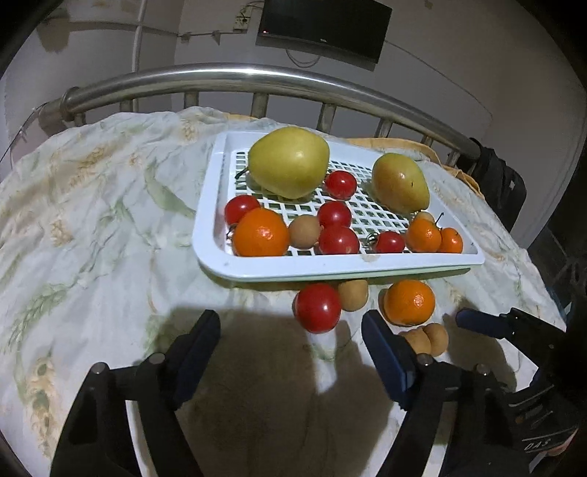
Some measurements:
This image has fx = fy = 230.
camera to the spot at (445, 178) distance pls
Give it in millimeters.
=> It's roughly 397mm from the lens.
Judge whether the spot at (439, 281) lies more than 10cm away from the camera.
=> Yes
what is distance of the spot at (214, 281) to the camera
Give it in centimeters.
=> Maybe 14.7cm.
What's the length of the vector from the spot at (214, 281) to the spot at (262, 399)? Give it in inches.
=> 3.3in
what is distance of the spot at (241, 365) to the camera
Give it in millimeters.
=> Looks like 113mm.
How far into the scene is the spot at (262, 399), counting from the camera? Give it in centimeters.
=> The camera is 10.2cm from the spot at (262, 399).
